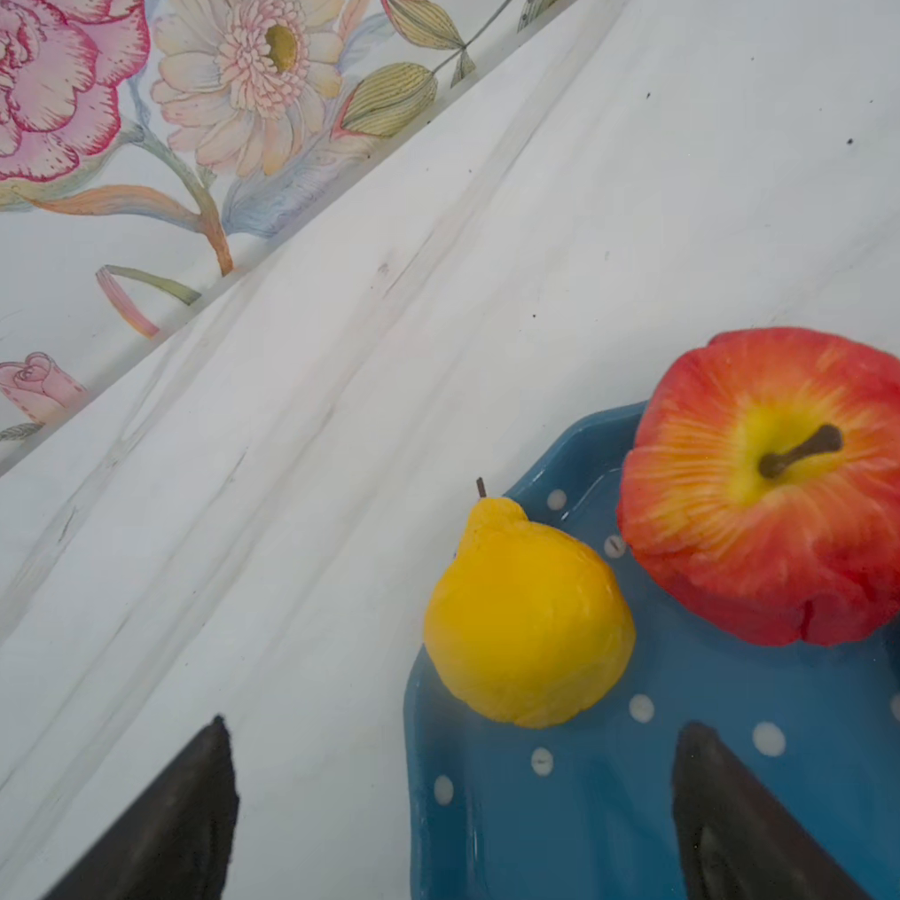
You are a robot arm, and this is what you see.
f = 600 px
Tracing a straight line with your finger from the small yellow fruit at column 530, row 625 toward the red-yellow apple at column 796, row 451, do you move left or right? right
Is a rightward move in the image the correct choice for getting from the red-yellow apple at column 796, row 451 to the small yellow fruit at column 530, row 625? no
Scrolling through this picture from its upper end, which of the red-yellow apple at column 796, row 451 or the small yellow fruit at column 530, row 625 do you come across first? the red-yellow apple
